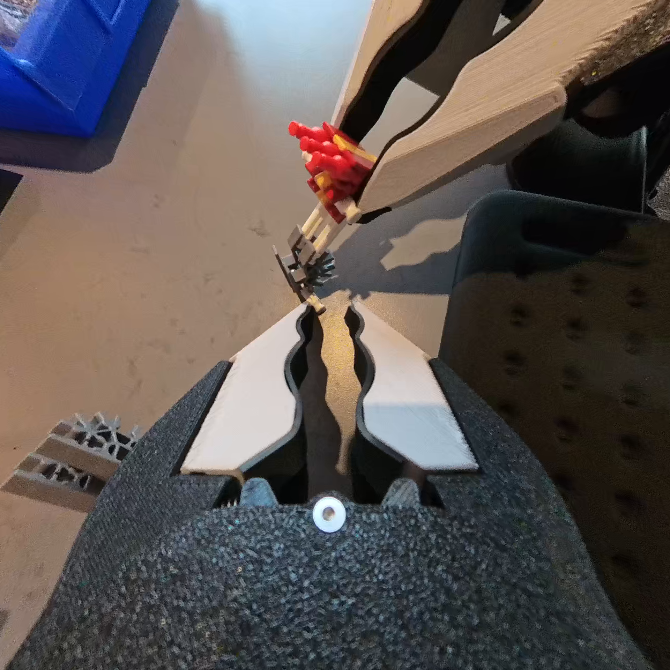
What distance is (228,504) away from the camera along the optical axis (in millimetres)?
60

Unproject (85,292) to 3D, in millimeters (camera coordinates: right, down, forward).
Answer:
(-154, -26, 174)

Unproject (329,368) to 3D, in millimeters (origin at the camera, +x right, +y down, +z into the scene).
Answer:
(-3, 18, 150)

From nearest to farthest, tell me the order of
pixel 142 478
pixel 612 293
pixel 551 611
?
pixel 551 611 → pixel 142 478 → pixel 612 293

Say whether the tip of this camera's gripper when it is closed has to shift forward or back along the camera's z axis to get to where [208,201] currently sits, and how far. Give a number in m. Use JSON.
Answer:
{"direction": "forward", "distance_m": 0.027}

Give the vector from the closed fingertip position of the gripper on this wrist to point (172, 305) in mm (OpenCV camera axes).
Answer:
(-97, -2, 15)

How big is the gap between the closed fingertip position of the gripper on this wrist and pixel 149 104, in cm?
20.5

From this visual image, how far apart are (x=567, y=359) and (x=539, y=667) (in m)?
0.117

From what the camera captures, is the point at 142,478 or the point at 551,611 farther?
the point at 142,478

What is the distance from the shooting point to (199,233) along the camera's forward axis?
6.89 inches

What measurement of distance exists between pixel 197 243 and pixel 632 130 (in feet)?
0.642

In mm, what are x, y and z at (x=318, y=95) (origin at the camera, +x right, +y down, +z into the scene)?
(-11, -160, 188)

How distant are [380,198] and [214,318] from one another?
0.373 feet

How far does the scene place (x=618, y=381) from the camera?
117 millimetres

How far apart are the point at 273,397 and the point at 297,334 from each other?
0.108 ft

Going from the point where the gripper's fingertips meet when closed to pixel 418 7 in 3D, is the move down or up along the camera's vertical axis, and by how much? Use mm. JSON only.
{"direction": "up", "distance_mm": 74}

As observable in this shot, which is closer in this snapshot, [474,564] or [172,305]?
[474,564]

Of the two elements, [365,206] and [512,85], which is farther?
[365,206]

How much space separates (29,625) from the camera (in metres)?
0.138

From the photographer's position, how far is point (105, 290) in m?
0.173

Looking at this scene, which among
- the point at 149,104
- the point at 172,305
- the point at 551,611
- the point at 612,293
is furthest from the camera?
the point at 149,104

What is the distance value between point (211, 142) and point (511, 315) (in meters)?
0.211

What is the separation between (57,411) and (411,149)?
219mm

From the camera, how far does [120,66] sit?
203 mm

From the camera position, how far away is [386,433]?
0.231 ft

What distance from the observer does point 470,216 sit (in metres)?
0.146

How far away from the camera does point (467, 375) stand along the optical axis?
0.124m
